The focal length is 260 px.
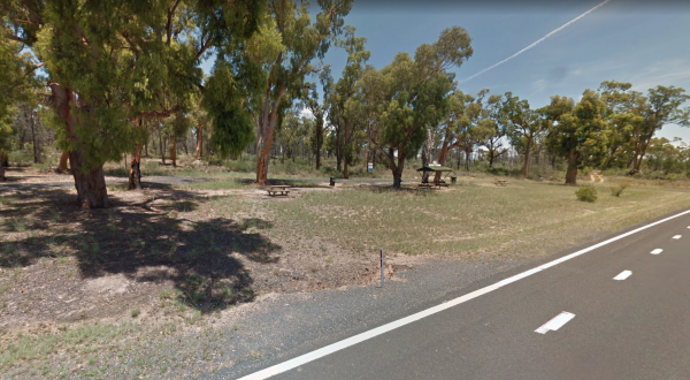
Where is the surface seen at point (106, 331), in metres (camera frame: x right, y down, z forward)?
(-3.04, 1.79, 3.32)

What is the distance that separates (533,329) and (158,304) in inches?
210

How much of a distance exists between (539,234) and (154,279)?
1070 cm

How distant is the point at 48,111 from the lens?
775 centimetres

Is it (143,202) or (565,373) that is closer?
(565,373)

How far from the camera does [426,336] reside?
328cm

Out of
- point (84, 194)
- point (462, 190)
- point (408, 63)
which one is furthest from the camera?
point (462, 190)

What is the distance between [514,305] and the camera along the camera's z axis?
4012 millimetres

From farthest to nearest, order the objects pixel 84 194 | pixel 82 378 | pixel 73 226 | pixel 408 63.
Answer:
pixel 408 63 → pixel 84 194 → pixel 73 226 → pixel 82 378

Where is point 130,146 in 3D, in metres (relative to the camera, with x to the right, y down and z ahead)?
(-5.57, -1.12, 6.78)

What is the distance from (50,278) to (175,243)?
2202mm

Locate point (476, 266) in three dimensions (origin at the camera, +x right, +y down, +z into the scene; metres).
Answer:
(2.92, 1.69, 5.79)

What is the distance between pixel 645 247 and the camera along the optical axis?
7.17 m

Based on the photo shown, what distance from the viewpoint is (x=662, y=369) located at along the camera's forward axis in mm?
2717

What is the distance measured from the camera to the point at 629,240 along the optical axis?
25.8ft

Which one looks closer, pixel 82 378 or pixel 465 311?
pixel 82 378

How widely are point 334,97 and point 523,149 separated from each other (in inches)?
1496

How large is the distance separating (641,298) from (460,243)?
372 cm

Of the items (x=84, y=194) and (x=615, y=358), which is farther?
(x=84, y=194)

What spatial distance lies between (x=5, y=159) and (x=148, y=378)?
31.3 metres

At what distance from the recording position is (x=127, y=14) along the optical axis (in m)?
6.33

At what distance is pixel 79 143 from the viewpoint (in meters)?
6.82

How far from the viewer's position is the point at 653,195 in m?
22.2
